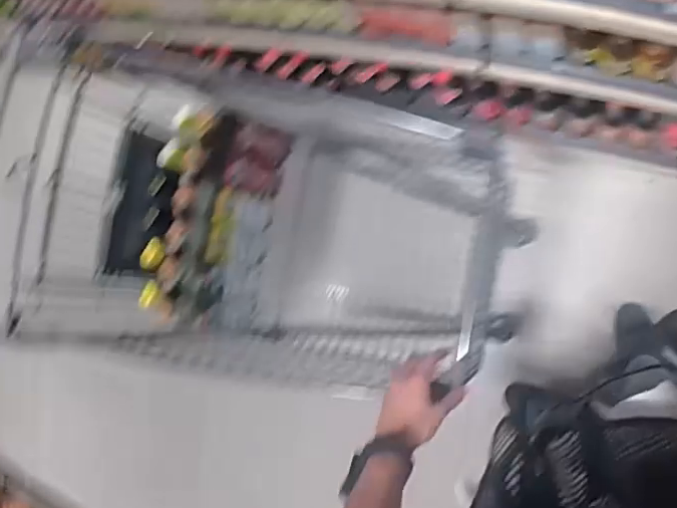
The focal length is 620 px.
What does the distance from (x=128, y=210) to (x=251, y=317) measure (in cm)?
32.8

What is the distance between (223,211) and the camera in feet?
3.650

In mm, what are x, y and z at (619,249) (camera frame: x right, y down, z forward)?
(691, -11, 1416)

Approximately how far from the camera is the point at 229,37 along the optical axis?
138.7 cm

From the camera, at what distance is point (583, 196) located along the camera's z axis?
54.71 inches

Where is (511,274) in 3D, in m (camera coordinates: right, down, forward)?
(0.438, 0.053, 1.524)

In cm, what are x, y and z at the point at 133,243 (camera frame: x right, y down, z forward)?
(-37.1, -1.7, 105.9)

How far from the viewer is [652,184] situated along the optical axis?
1.319 meters

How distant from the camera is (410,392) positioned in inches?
28.49

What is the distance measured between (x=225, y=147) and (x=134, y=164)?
6.70 inches

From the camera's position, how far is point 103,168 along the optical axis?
1021 mm

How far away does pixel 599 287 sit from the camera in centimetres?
145.2

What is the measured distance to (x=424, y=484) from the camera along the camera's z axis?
1447 mm

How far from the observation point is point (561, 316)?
58.79 inches
